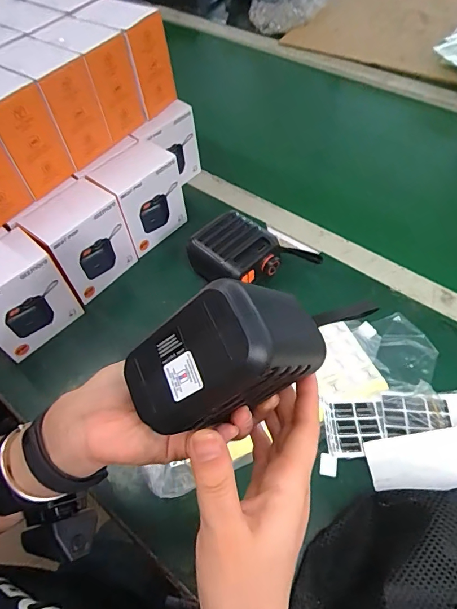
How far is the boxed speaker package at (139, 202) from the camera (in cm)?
54.5
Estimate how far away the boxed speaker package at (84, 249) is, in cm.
50.0
